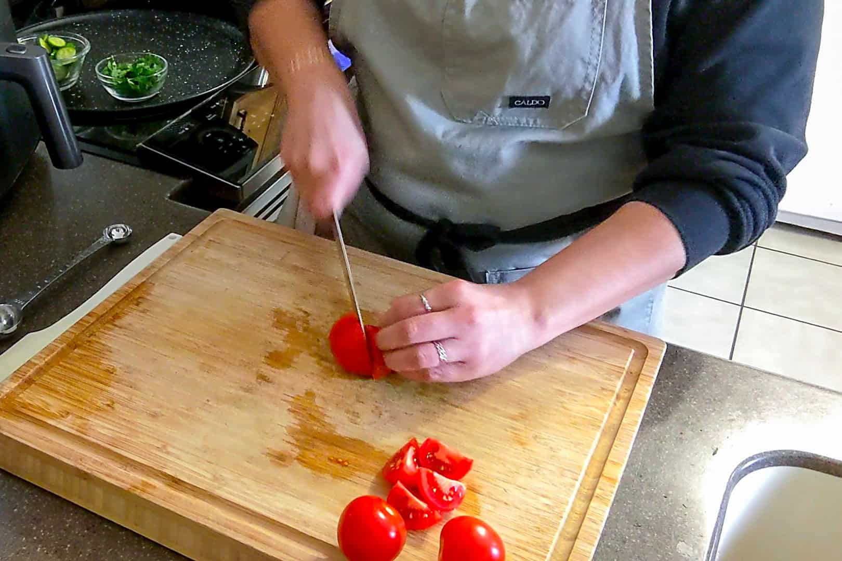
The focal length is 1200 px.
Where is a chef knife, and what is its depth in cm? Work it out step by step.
Location: (349, 277)
Edge pixels: (333, 213), (369, 359)
Apparent size = sqrt((369 - 333)^2 + (359 - 213)^2) = 150 px
True size ≈ 13.2 cm
Depth = focal length * true size / apparent size = 1200 * 13.2 / 150 = 105.6 cm
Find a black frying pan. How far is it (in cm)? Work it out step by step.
Location: (162, 36)
Edge pixels: (20, 36), (250, 53)
Apparent size = sqrt((250 - 20)^2 + (53 - 36)^2) = 231 px
True size ≈ 29.3 cm
Depth = focal length * true size / apparent size = 1200 * 29.3 / 231 = 152.2 cm
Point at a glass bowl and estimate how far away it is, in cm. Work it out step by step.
Location: (66, 59)
Edge pixels: (41, 34), (80, 72)
Apparent size = sqrt((80 - 41)^2 + (72 - 34)^2) = 54 px
True size ≈ 6.4 cm
Depth = focal length * true size / apparent size = 1200 * 6.4 / 54 = 142.2 cm
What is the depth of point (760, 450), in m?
1.013
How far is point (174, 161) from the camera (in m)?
1.276
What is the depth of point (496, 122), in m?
1.052
